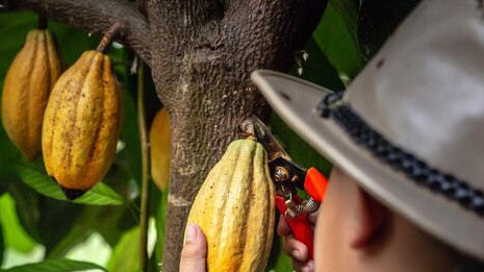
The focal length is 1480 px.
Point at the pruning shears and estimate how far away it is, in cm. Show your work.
Pixel: (291, 184)
Edge pixels: (257, 118), (311, 257)
Apparent span = √((311 - 257)² + (257 - 118)²) = 149 px
Real span ≈ 12.8 cm
Distance = focal length × real span / apparent span = 1480 × 12.8 / 149 = 127.1 cm
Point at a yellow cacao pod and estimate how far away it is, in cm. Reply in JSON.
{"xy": [236, 226], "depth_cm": 121.5}
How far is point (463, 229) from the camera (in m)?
1.020
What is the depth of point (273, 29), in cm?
126.7
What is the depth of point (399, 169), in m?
1.047
